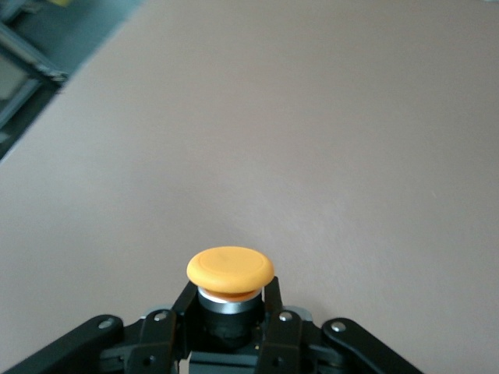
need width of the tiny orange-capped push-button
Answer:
roughly 3.7 cm
